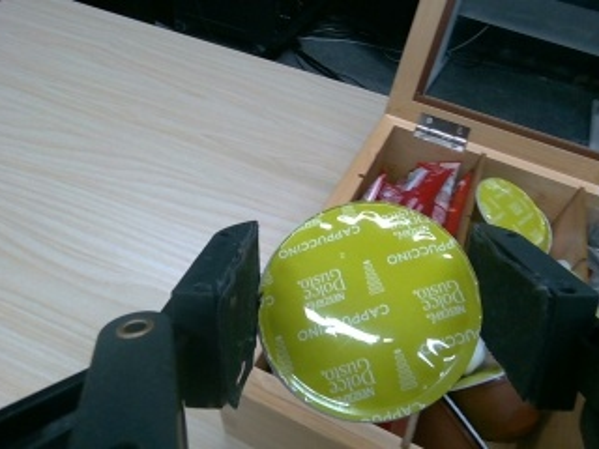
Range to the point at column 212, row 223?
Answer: About 32.3 cm.
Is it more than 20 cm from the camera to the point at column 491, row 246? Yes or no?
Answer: No
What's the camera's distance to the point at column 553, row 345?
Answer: The camera is 6.7 cm from the point at column 553, row 345.
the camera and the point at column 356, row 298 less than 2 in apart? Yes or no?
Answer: No
